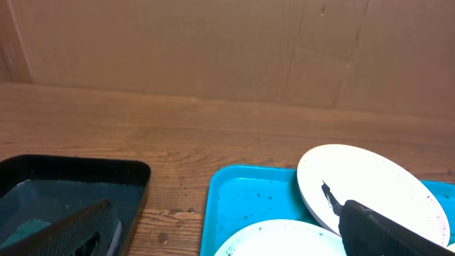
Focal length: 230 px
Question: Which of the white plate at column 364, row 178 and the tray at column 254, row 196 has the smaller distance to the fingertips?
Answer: the tray

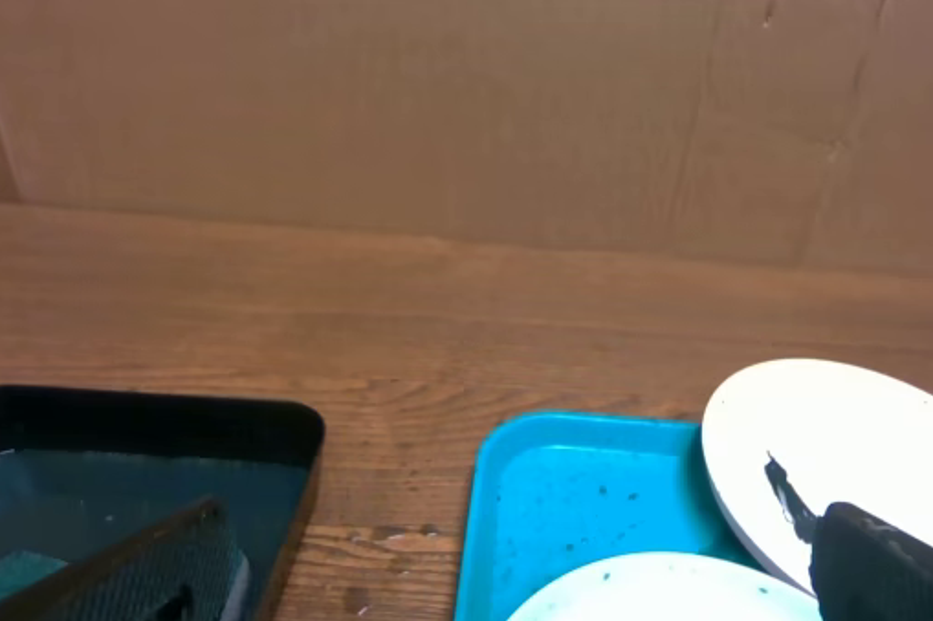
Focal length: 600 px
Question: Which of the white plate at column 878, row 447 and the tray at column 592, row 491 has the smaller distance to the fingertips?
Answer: the tray

